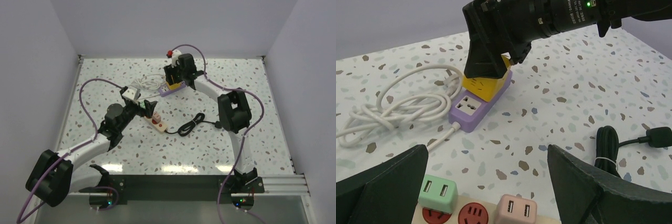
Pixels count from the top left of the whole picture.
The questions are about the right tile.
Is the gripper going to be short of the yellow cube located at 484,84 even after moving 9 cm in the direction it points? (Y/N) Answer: Y.
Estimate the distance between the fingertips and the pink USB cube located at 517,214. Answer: roughly 112 mm
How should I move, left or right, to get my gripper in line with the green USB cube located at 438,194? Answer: Left, no doubt.
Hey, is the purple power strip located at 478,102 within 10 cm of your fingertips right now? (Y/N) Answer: N.
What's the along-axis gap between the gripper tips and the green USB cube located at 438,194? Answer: 6 mm ahead.
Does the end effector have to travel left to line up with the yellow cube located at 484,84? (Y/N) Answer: Y.
